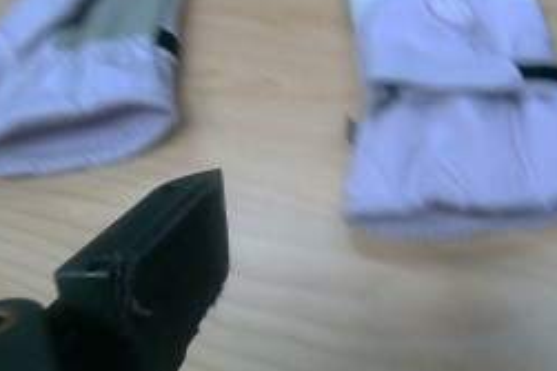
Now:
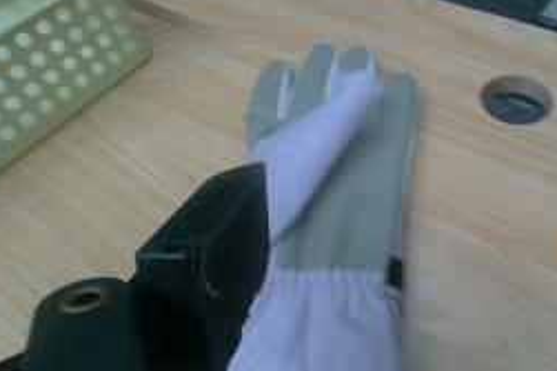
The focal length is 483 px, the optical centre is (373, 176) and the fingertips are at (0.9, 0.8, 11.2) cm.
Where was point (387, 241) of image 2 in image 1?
[153, 16]
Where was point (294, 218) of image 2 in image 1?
[68, 15]
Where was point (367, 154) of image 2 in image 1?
out of view
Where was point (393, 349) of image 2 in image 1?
[161, 81]
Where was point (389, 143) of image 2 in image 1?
out of view
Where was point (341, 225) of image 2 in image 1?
[113, 13]
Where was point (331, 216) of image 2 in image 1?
[105, 10]
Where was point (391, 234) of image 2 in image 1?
[158, 12]
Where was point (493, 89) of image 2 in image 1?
out of view
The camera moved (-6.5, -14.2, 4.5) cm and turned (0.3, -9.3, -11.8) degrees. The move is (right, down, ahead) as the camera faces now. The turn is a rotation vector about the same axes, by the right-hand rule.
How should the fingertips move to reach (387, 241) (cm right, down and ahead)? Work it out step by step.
Same point in image 1: (153, 16)
Lens distortion: small
Without the rotation = (153, 16) rotated by (-0.3, 9.3, 11.8) degrees = (276, -5)
Disparity in y = -5 - 241 = -246 px
Pixels from centre = -5 - 176 = -181 px
Depth = (focal length * move down - pixels from centre * move ahead) / disparity = (483 * (-14.2) - (-181) * 4.5) / (-246) = (-6858.6 - (-814.5)) / (-246) = -6044.1 / (-246) = 24.6 cm
Right of the camera = (x - centre x) * depth / focal length = (387 - 373) * 24.6 / 483 = 0.7 cm
Down from the camera = (y - centre y) * depth / focal length = (241 - 176) * 24.6 / 483 = 3.3 cm
From the fingertips = (right, down, depth) - fingertips = (0.7, 3.3, 24.6) - (0.9, 0.8, 11.2) = (-0.2, 2.5, 13.4) cm
If I closed now, would that point be between the fingertips? no
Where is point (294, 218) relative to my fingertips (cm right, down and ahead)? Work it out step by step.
Same point in image 1: (68, 15)
Lens distortion: small
Without the rotation = (68, 15) rotated by (-0.3, 9.3, 11.8) degrees = (203, -17)
Disparity in y = -17 - 218 = -235 px
Pixels from centre = -17 - 176 = -193 px
Depth = (focal length * move down - pixels from centre * move ahead) / disparity = (483 * (-14.2) - (-193) * 4.5) / (-235) = (-6858.6 - (-868.5)) / (-235) = -5990.1 / (-235) = 25.5 cm
Right of the camera = (x - centre x) * depth / focal length = (294 - 373) * 25.5 / 483 = -4.2 cm
Down from the camera = (y - centre y) * depth / focal length = (218 - 176) * 25.5 / 483 = 2.2 cm
From the fingertips = (right, down, depth) - fingertips = (-4.2, 2.2, 25.5) - (0.9, 0.8, 11.2) = (-5.1, 1.4, 14.3) cm
If I closed now, would that point be between the fingertips? no
